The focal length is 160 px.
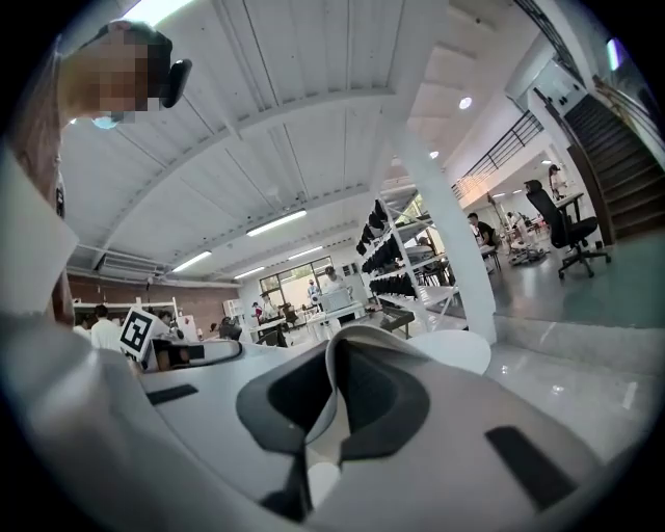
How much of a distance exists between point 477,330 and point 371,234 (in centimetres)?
177.7

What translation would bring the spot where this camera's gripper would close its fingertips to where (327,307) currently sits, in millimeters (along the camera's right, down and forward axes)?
(-127, 611, 2161)

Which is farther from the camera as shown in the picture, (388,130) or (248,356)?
(388,130)

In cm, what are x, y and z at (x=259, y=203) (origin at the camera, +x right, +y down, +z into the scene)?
(-141.1, -107.4, 259.3)

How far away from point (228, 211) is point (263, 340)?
2.39 m

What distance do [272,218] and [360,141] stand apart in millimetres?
2217

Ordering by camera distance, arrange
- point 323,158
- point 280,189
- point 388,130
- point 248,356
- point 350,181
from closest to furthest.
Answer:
point 248,356
point 388,130
point 323,158
point 280,189
point 350,181

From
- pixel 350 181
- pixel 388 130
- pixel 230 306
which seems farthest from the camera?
pixel 230 306

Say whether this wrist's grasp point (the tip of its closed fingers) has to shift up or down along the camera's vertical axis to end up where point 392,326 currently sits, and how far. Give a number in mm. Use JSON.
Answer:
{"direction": "down", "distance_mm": 486}

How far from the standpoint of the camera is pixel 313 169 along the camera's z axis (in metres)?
2.28

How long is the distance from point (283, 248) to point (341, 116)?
3873 millimetres

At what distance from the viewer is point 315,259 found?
4.79 metres

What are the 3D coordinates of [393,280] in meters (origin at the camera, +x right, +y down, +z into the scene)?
(0.696, 0.221, 1.873)

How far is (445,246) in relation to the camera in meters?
1.38

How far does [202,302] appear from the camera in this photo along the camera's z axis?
4.04 metres

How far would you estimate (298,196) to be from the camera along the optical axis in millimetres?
2844

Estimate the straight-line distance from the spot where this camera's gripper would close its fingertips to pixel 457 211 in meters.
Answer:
1.73

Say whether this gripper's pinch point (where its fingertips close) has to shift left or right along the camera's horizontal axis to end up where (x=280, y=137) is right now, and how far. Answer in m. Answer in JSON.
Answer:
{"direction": "left", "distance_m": 0.675}

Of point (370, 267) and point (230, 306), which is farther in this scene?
point (230, 306)

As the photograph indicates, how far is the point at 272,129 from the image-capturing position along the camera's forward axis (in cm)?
139.6

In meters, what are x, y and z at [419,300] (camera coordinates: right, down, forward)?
(0.805, 0.379, 1.414)

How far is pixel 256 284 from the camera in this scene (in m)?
4.69

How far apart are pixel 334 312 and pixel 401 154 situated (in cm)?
220.1

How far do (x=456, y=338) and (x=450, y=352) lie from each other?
0.12 metres

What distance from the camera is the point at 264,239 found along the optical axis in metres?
3.98

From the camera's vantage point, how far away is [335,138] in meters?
1.80
